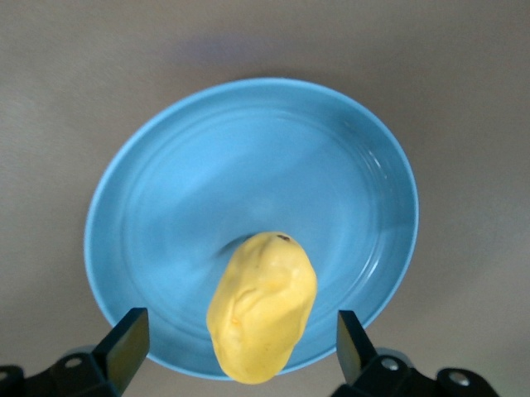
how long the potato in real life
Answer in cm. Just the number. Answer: 8.7
